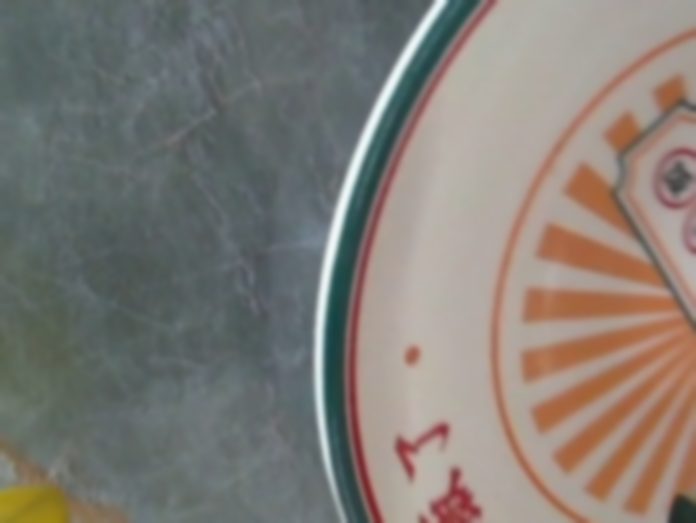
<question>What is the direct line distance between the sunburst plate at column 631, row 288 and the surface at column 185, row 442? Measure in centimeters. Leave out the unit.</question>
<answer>8.9</answer>
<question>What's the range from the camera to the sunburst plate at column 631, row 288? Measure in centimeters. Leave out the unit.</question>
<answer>13.7</answer>
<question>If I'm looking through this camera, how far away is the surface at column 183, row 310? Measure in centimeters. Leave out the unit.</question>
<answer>11.8</answer>
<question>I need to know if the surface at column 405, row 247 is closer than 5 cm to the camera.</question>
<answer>no</answer>
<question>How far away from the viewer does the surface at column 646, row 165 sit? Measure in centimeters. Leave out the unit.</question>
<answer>13.1</answer>
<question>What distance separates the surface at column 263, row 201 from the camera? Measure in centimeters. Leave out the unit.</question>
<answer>11.8</answer>
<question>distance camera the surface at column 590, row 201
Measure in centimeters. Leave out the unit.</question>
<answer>12.9</answer>
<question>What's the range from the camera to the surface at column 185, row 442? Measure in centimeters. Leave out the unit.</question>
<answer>12.4</answer>
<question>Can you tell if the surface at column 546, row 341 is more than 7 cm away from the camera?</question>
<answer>yes</answer>
